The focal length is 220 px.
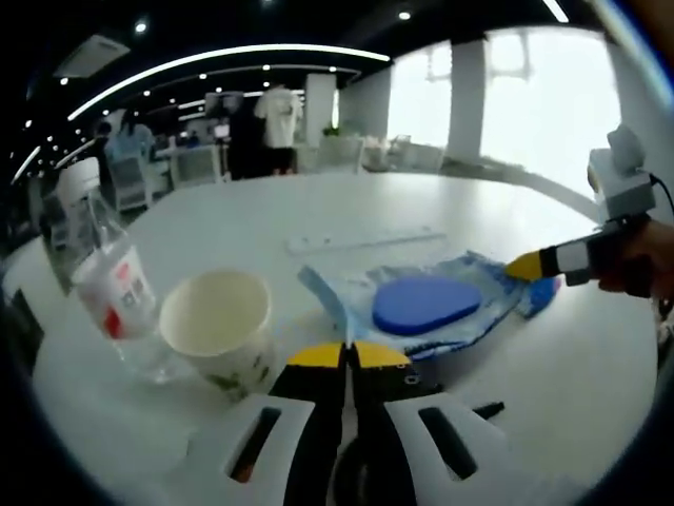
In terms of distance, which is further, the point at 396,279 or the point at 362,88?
the point at 362,88

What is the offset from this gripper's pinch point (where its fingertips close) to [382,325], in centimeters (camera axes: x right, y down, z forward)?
(2.7, 0.1, 1.8)

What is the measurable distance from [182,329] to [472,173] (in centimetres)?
253.0

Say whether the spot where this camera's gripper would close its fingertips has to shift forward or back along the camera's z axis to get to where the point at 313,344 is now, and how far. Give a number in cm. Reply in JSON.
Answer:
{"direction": "forward", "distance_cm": 5.4}

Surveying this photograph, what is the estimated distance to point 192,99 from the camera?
11.591 feet

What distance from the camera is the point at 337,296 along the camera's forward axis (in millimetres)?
148

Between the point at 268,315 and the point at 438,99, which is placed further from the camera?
the point at 438,99

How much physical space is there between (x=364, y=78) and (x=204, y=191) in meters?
5.336

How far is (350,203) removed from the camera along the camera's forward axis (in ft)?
1.706

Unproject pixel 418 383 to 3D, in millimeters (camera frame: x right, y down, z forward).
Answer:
(28, 51, 71)

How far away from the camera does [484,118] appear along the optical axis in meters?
1.924

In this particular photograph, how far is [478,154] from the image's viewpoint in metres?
2.156

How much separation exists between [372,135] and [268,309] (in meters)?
4.992

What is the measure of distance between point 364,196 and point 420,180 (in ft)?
1.356

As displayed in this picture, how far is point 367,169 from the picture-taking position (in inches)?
110.80

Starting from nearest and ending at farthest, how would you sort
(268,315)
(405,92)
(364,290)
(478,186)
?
1. (268,315)
2. (364,290)
3. (478,186)
4. (405,92)

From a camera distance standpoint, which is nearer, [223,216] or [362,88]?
[223,216]

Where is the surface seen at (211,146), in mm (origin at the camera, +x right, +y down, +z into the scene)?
(-1127, -849, 1480)

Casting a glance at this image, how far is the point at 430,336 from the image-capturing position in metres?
0.132

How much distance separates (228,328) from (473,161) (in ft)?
8.743

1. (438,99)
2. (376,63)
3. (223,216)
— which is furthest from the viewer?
(376,63)

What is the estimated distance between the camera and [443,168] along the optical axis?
2.368m

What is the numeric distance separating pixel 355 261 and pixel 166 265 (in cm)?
28.8

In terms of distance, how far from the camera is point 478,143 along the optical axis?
2114 millimetres

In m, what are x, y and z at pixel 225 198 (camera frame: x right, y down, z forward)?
(-0.337, -0.138, 0.553)

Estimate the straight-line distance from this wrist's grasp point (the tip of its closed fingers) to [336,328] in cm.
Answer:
7.5

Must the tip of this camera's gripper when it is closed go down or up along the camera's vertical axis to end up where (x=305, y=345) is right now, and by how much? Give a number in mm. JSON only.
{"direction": "down", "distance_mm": 33}
